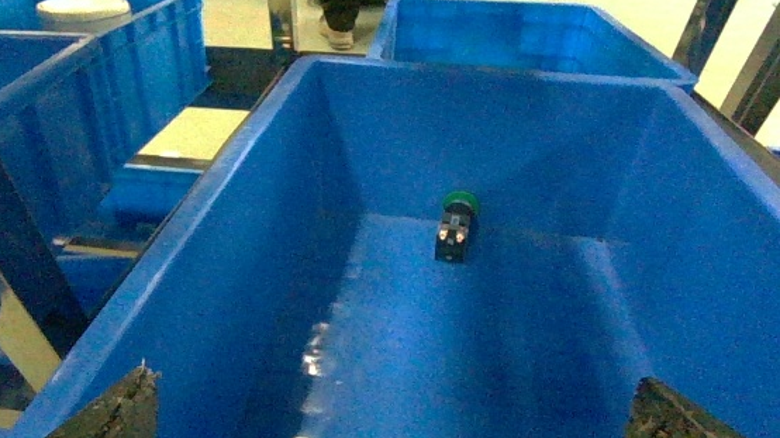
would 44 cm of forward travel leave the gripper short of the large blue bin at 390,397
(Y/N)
N.
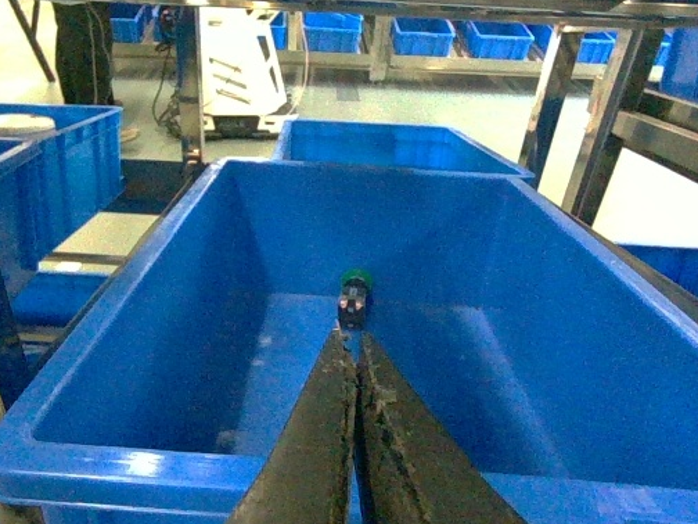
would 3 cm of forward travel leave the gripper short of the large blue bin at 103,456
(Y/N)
Y.
